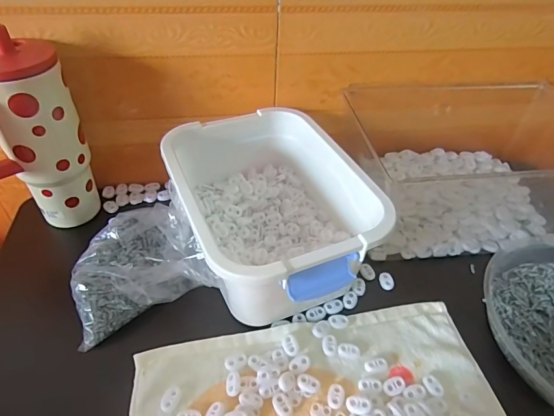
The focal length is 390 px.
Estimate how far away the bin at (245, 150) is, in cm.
45.7
